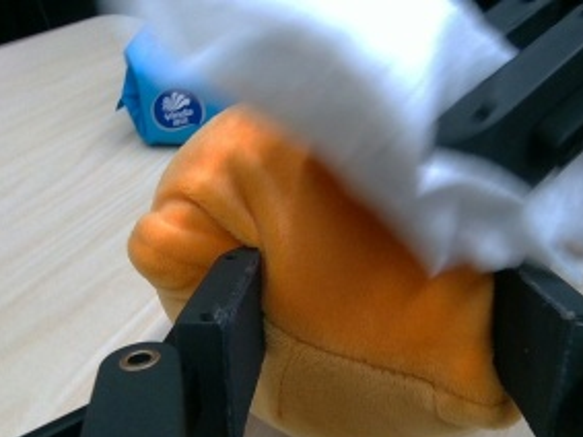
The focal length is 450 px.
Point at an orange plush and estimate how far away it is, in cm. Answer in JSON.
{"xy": [380, 382], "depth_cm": 10.0}
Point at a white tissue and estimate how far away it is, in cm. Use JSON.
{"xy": [353, 66], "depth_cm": 5.3}
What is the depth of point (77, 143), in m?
0.332
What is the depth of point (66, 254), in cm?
24.6
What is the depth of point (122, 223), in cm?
26.7
